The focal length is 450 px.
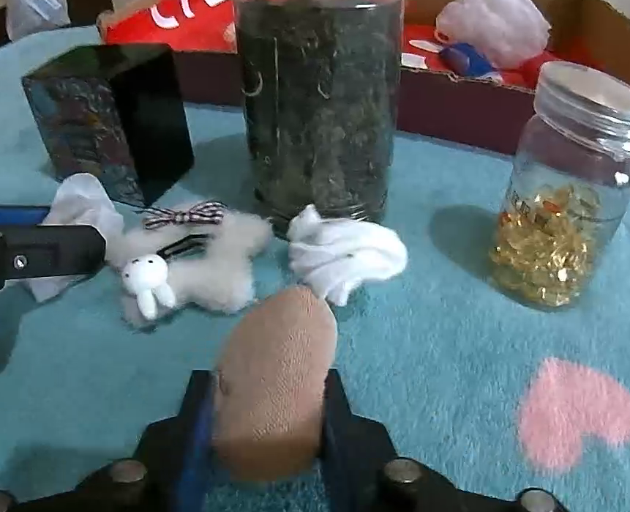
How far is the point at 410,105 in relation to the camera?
0.23m

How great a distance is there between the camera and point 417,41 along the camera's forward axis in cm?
37.2

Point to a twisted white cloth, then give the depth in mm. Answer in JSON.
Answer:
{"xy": [345, 252], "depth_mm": 137}

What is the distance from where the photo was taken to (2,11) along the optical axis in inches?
40.27

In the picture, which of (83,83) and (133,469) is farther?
(83,83)

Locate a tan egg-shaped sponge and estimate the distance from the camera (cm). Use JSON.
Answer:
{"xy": [276, 380], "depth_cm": 10.4}

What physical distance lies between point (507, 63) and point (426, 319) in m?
0.28

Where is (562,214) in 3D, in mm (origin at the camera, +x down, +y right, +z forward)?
(-13, 79, 128)

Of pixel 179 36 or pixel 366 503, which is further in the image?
pixel 179 36

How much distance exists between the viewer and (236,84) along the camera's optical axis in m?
0.26

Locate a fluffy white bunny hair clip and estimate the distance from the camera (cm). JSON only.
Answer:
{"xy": [192, 263], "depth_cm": 15.1}

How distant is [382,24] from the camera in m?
0.13

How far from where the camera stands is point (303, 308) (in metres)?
0.12

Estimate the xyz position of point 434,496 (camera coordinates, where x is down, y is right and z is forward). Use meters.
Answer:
(0.042, 0.022, 0.070)

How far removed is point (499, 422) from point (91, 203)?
0.17 meters

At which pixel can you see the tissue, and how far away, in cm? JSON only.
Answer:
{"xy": [82, 204], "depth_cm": 16.8}

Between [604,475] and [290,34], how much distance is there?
160mm

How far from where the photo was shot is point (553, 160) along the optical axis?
0.12 m

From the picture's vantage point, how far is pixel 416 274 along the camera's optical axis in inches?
6.44

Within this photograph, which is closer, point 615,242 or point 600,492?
point 600,492

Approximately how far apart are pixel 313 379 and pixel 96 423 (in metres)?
0.07
